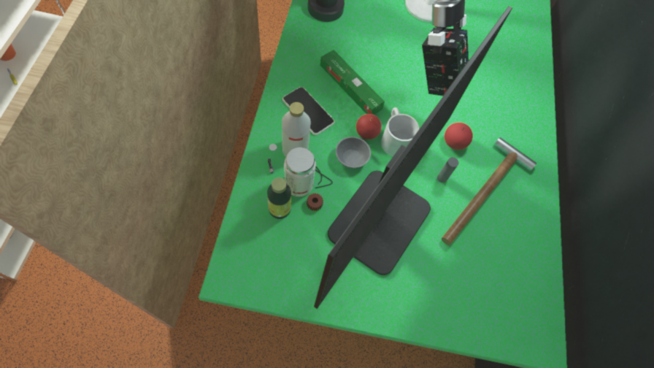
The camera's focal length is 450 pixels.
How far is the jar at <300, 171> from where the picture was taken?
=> 95.7 centimetres
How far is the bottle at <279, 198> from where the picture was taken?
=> 94.9 centimetres
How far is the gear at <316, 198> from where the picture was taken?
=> 105.3 centimetres
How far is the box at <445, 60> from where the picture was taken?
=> 96.5 centimetres
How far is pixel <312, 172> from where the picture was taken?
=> 98.0 centimetres
